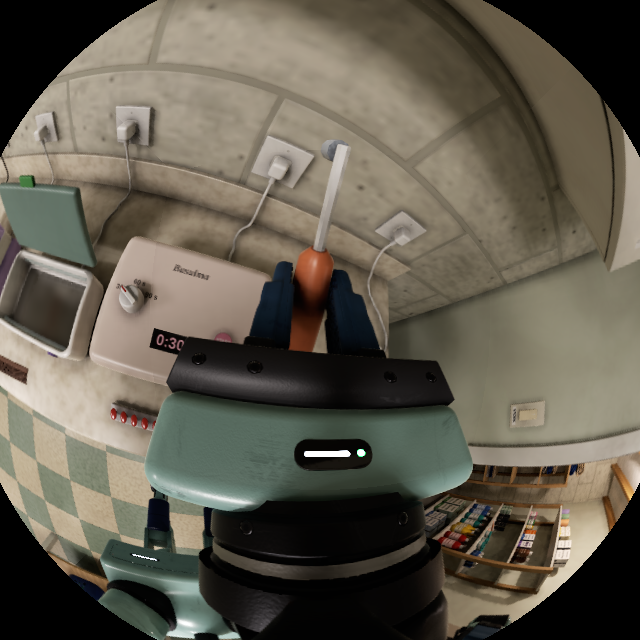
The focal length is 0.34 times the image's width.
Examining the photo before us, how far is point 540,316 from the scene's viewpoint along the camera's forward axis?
404 mm

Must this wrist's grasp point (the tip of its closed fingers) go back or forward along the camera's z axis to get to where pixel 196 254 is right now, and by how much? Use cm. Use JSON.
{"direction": "forward", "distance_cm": 9.1}

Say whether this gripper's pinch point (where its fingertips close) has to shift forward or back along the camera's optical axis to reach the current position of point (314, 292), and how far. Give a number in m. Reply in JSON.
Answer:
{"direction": "back", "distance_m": 0.018}

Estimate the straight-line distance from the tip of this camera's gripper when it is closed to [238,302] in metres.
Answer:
0.144

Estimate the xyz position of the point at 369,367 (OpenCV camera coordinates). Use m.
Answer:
(0.016, 0.016, 0.069)

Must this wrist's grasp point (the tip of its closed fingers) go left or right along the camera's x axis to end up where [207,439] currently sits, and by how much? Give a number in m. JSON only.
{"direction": "left", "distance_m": 0.019}

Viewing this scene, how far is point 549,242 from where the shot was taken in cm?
30.4

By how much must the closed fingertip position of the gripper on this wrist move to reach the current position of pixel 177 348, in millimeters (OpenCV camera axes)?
(-154, 59, 55)

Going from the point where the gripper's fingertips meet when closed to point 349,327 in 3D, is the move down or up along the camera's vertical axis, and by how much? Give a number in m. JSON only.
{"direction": "down", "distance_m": 0.030}

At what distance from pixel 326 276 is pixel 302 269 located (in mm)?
15

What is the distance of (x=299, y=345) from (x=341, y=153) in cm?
13.4

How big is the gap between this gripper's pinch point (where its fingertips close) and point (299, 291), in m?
0.019

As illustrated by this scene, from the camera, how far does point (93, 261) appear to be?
0.599 feet

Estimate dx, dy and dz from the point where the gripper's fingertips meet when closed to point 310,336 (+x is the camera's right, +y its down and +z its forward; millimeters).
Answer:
(0, 39, 12)

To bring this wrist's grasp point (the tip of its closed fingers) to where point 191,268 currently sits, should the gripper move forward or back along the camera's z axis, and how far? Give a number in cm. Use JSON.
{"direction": "forward", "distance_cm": 8.3}

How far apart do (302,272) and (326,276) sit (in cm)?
1.5

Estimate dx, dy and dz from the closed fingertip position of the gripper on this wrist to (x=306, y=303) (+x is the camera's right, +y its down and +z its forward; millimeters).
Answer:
(-2, 16, -13)

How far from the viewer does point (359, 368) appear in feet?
0.223

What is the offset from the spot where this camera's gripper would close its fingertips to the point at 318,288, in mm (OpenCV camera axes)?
(6, 7, -19)

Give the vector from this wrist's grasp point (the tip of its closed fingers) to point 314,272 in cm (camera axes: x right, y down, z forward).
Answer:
(0.4, -0.1, -2.8)
